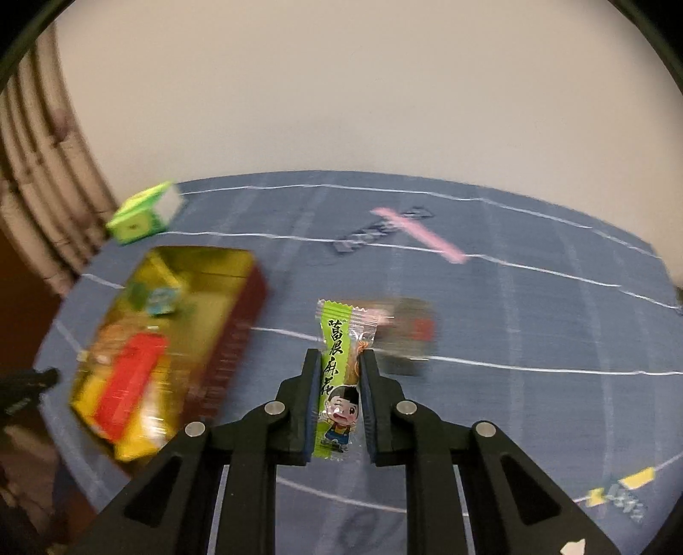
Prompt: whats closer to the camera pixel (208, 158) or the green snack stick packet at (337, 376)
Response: The green snack stick packet at (337, 376).

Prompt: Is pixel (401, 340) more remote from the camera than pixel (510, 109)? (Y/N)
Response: N.

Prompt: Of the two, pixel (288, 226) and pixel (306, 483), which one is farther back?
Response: Pixel (288, 226).

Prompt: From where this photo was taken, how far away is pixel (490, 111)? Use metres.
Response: 0.261m.

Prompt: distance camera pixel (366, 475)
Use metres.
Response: 0.153m.

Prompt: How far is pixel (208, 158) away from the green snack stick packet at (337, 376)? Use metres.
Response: 0.540m.

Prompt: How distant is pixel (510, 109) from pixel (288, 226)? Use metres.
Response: 0.361m.

